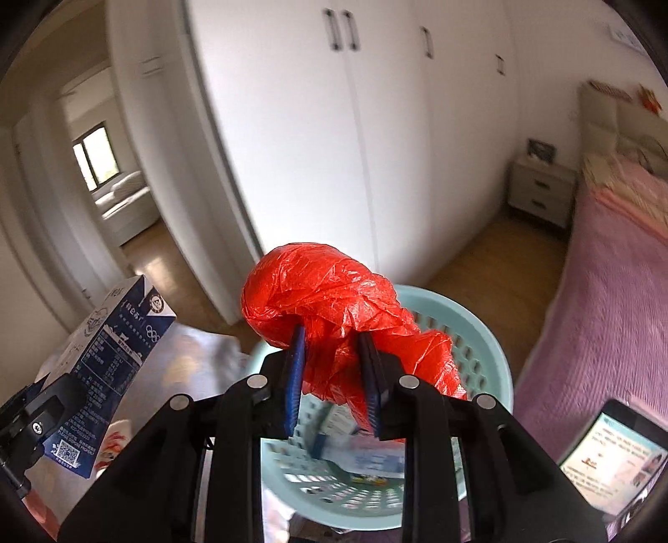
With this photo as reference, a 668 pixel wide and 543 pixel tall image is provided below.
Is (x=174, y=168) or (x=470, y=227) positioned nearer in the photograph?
(x=174, y=168)

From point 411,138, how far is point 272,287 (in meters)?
0.809

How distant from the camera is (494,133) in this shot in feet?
3.703

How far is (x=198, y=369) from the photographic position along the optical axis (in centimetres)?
25.1

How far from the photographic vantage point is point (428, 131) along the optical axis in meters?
0.773

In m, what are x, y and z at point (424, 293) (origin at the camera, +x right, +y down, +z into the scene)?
(0.105, 0.026, 0.286)

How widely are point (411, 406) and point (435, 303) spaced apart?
22.7cm

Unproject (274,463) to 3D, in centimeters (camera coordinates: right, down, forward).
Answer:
(-5.5, 17.7, 18.5)

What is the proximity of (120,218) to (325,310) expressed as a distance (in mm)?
3876

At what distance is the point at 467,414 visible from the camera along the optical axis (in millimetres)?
64

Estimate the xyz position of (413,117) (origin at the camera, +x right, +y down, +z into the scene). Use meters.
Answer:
(0.256, -0.498, 0.698)

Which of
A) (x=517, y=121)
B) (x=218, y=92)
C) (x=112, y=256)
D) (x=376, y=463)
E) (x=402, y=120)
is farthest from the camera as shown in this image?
(x=112, y=256)

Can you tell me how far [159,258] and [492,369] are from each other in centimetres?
285.2

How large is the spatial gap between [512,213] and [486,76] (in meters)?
1.052

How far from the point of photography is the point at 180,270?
6.498ft

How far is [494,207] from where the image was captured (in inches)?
59.03

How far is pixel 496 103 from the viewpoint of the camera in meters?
1.031

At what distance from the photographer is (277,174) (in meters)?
0.503

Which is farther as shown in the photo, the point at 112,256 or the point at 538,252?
the point at 112,256

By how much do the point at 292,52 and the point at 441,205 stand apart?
85.1cm

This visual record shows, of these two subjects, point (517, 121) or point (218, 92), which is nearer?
point (218, 92)

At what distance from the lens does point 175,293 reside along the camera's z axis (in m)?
1.751

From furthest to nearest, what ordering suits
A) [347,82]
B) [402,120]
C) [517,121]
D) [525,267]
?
[517,121] > [525,267] > [402,120] > [347,82]
